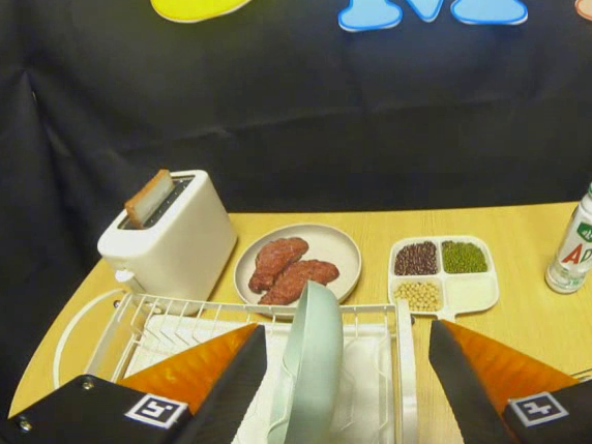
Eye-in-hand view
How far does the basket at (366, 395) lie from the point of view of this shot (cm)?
32.7 centimeters
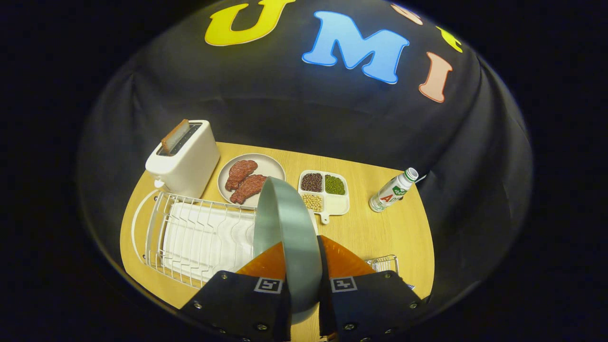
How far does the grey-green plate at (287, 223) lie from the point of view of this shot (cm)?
9.9 centimeters
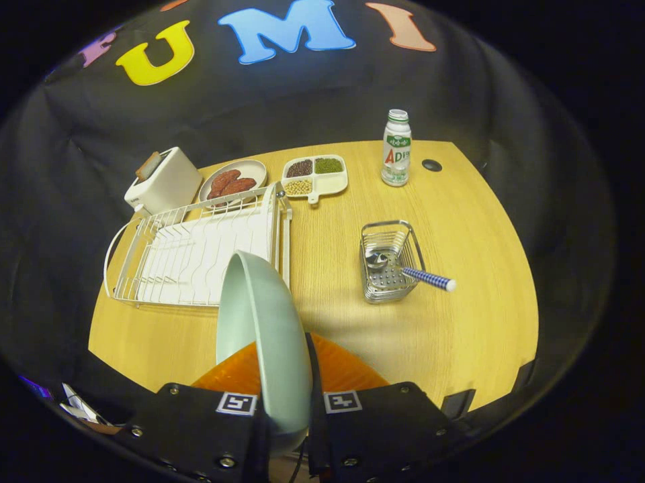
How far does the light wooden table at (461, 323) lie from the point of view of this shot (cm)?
27.6 centimeters
